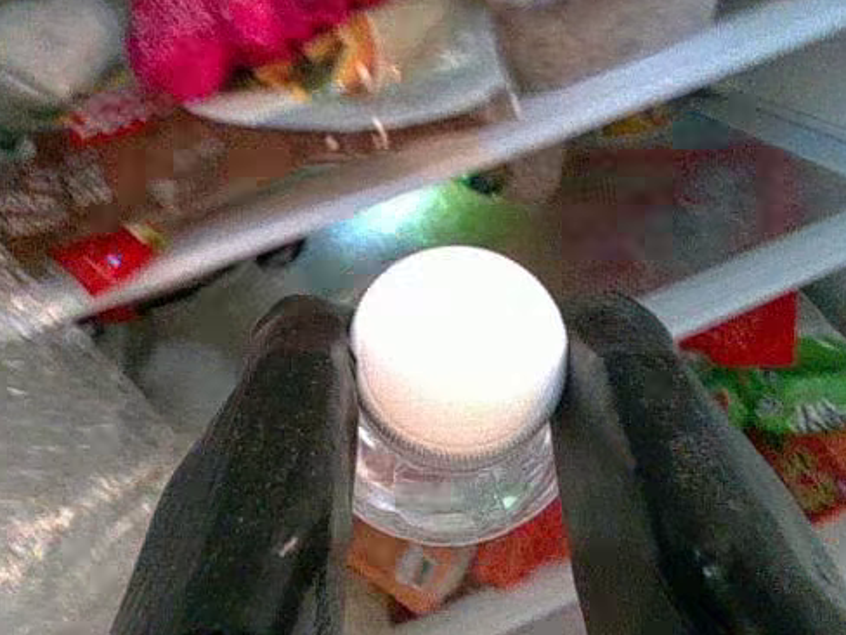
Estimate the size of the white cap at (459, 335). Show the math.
True size ≈ 2.7 cm
Edges: (459, 247), (459, 462)
Size in the image = 462 - 247 = 215 px
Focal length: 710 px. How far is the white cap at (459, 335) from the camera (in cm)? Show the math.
Depth = focal length × true size / size in the image = 710 × 2.7 / 215 = 8.9 cm
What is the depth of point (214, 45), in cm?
25.5
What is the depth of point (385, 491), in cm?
10.8
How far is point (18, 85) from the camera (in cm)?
30.1
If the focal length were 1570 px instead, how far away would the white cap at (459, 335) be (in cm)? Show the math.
Depth = focal length × true size / size in the image = 1570 × 2.7 / 215 = 19.7 cm
